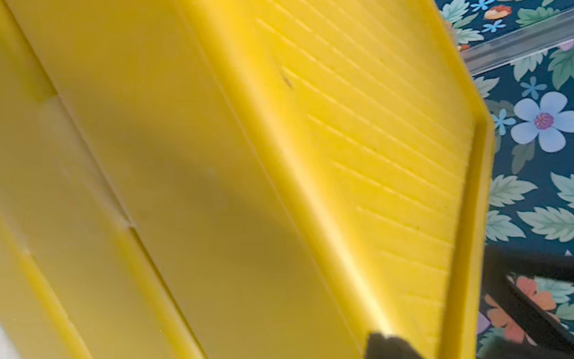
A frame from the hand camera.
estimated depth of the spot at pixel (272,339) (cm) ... 14.7
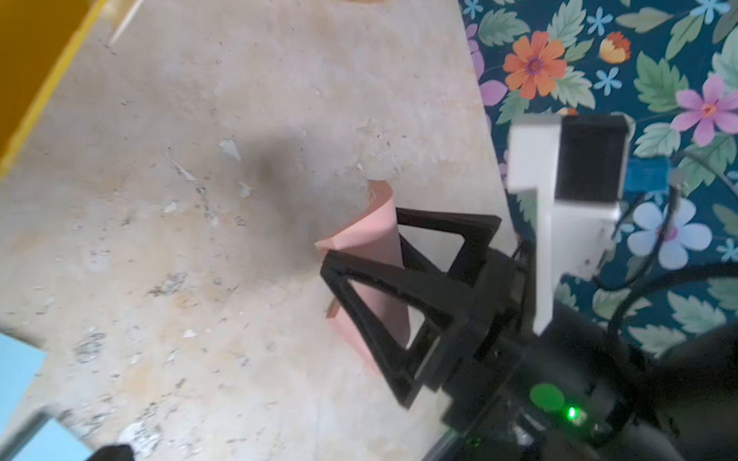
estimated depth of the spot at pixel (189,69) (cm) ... 30.3
